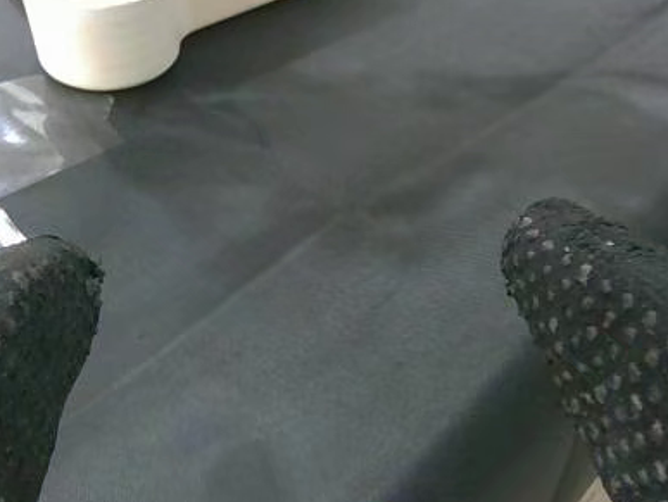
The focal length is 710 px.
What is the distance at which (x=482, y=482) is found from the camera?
0.624 ft

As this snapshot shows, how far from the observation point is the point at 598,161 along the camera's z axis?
264 millimetres

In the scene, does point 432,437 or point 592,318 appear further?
point 432,437

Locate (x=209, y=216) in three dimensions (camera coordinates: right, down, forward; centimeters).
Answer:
(-4.1, -1.2, 22.8)

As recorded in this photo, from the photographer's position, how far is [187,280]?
8.25 inches

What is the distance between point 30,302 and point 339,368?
126 millimetres

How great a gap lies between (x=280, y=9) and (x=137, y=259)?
162 millimetres

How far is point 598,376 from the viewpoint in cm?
8.5

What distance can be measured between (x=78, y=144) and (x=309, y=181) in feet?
0.28

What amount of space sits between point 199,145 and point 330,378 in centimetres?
10.6

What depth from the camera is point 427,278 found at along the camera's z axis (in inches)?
8.59

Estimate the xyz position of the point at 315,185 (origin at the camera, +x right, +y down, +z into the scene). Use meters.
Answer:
(-0.007, -0.023, 0.242)

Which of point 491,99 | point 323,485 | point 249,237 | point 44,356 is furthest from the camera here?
point 491,99

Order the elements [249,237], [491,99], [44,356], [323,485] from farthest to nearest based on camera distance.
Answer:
1. [491,99]
2. [249,237]
3. [323,485]
4. [44,356]

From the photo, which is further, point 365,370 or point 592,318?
point 365,370

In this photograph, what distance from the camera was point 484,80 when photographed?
0.29 meters

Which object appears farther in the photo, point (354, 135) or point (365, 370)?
point (354, 135)

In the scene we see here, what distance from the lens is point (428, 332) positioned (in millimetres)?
205

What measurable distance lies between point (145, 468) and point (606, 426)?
120mm

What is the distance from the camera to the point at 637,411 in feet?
0.26

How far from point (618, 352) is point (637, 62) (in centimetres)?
26.9

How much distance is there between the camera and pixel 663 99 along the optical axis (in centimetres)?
29.5

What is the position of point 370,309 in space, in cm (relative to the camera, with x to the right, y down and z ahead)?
(1.1, 1.7, 20.9)
